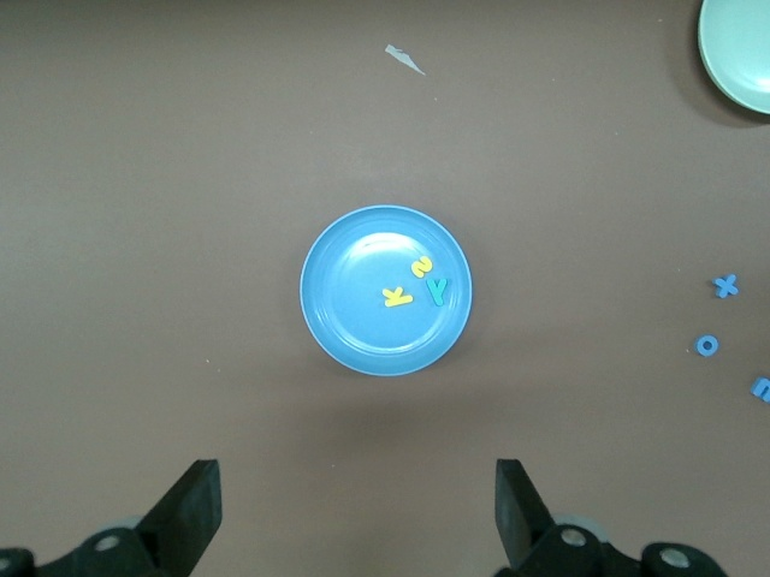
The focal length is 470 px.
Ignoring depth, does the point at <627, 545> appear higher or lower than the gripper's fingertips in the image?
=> In the image, the point at <627, 545> appears lower than the gripper's fingertips.
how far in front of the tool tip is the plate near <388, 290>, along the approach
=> Around 15.4 in to go.
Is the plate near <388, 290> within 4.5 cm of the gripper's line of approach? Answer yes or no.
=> yes
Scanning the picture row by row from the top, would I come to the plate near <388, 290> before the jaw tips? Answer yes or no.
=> Yes.
